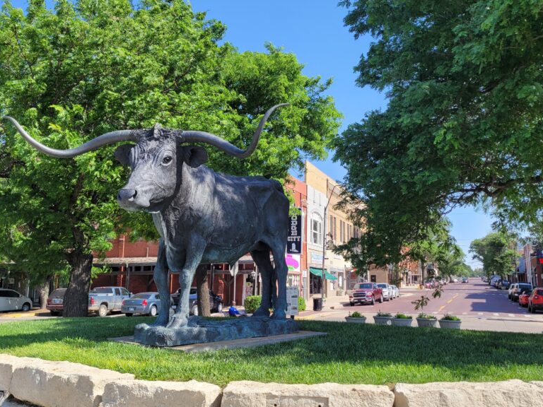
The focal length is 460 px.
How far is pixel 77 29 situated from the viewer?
12798 mm

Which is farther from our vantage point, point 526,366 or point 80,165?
point 80,165

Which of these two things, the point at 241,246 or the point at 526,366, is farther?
the point at 241,246

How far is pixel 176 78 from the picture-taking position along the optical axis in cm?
1466

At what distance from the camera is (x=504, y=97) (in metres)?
7.13

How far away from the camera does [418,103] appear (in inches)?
324

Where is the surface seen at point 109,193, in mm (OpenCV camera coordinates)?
(-4689, -276, 13678)

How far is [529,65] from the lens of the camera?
7.07 m

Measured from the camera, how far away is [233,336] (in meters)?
6.80

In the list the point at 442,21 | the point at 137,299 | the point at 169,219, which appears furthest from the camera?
the point at 137,299

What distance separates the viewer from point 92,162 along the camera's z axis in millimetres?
11051

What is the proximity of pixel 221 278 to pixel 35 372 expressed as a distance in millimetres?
30817

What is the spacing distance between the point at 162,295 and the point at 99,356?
150cm

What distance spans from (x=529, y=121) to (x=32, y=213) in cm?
1272

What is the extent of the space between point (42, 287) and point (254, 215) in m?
33.0

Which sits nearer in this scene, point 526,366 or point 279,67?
point 526,366

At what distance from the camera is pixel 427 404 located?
379 centimetres

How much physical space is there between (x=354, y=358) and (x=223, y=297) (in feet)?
101

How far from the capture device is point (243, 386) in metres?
4.07

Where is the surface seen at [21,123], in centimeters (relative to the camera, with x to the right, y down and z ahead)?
(-621, -200, 1181)

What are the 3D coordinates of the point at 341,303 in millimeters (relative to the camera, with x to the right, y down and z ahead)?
(6043, 8573, 39323)

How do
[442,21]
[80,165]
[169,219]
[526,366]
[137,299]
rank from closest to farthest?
[526,366] → [169,219] → [442,21] → [80,165] → [137,299]

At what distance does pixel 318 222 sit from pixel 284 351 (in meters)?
38.4
